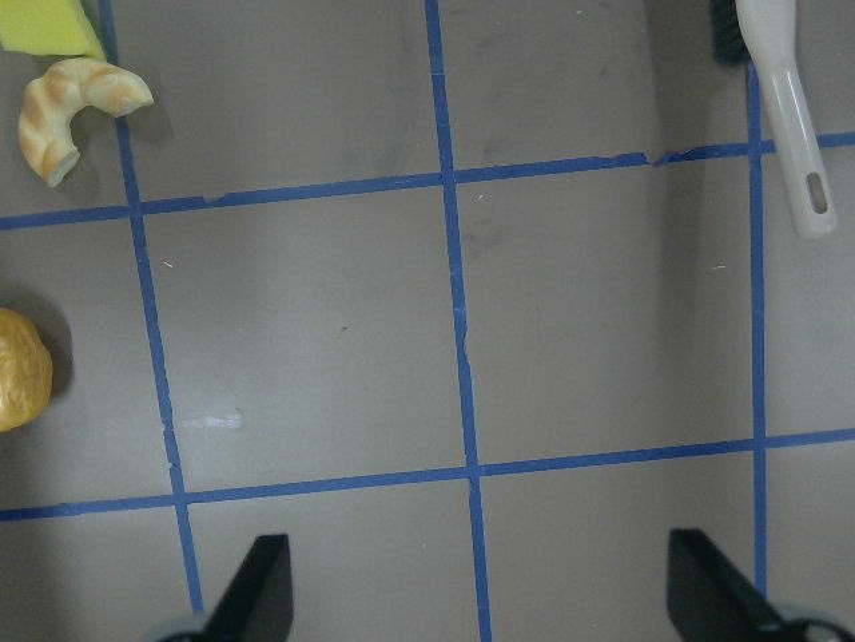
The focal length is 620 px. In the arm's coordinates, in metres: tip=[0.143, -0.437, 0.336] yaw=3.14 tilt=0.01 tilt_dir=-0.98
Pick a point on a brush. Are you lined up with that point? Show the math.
Brush: at (752, 30)
Going straight down, the gripper lands at: (449, 357)
Gap right in the picture ≈ 0.207 m
Gap up in the picture ≈ 0.228 m
Picture right, in the arm's axes = (cos(yaw), sin(yaw)) = (cos(3.14), sin(3.14)) = (-1.000, 0.002)
Picture up, in the arm's axes = (-sin(yaw), cos(yaw)) = (-0.002, -1.000)
Move = gap right · picture right + gap up · picture up = 0.207 · (-1.000, 0.002) + 0.228 · (-0.002, -1.000) = (-0.207, -0.228) m
Target = tip + move = (0.143, -0.437) + (-0.207, -0.228) = (-0.064, -0.665) m
Distance to move = √((-0.207)² + (-0.228)²) = 0.308 m
Lined up (within 0.02 m)? 0.308 ≥ 0.02, so no
